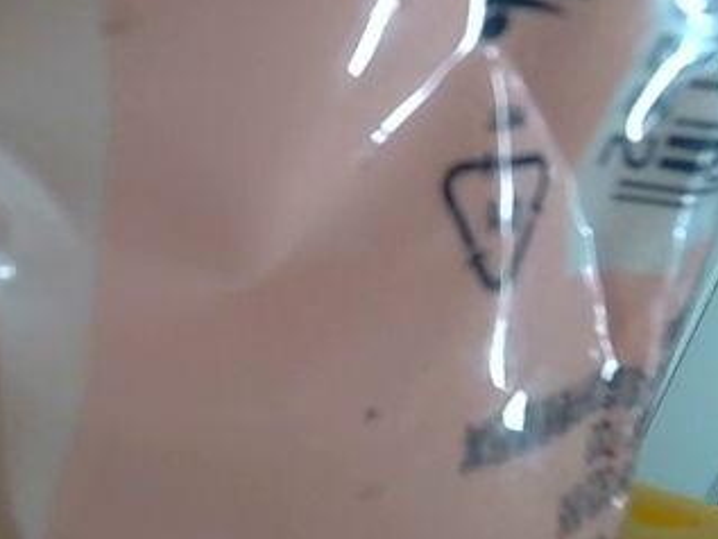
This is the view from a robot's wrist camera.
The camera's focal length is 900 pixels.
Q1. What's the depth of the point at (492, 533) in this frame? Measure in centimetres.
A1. 7.0 cm

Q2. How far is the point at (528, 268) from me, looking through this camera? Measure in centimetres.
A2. 6.7 cm

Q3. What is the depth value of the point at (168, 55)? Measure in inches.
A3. 2.1 in

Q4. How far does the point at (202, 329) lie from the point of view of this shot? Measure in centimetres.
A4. 6.0 cm

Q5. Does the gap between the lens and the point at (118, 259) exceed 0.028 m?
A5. yes

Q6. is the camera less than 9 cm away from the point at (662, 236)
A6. yes

